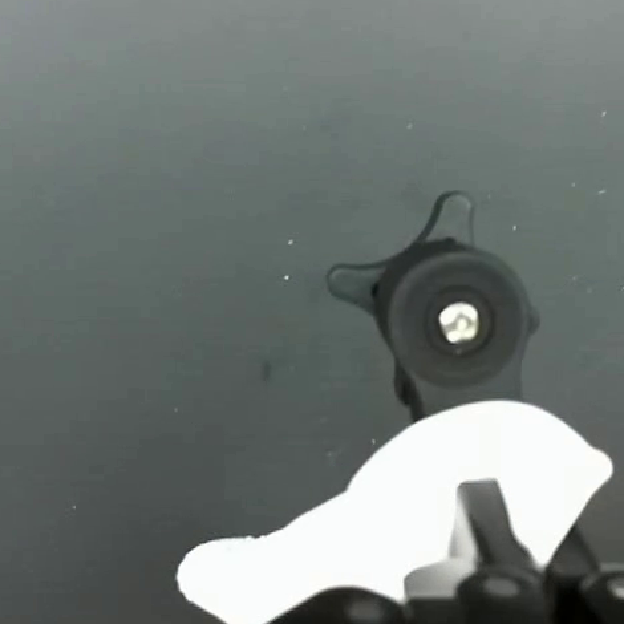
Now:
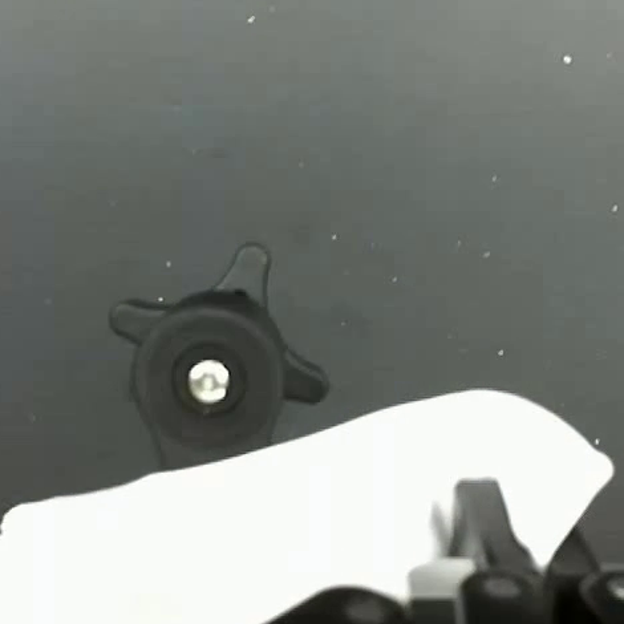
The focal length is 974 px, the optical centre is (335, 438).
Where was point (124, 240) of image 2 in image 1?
[247, 226]
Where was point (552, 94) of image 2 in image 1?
out of view
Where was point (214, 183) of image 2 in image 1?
[329, 157]
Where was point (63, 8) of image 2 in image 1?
[164, 3]
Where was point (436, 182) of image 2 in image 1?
[547, 127]
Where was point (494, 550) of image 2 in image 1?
on the gripper
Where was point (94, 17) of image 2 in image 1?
[196, 8]
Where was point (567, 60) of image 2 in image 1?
out of view
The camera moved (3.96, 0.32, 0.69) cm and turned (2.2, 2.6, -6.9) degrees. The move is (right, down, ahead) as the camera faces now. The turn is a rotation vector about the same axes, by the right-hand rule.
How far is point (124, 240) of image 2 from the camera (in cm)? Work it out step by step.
Match in image 1: (247, 226)
Lens distortion: small
Without the rotation = (247, 226) rotated by (-2.2, -2.6, 6.9) degrees = (227, 252)
Parallax in x = 227 − 124 = 103 px
Pixels from centre = 227 − 335 = -108 px
Depth = (focal length × move right − pixels from centre × move ahead) / parallax = (974 × 3.96 − (-108) × 0.69) / 103 = (3857.04 − (-74.52)) / 103 = 3931.56 / 103 = 38.2 cm
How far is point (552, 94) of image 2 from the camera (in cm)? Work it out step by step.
Match in image 1: out of view, so can't triangulate
Depth ≈ 37.9 cm
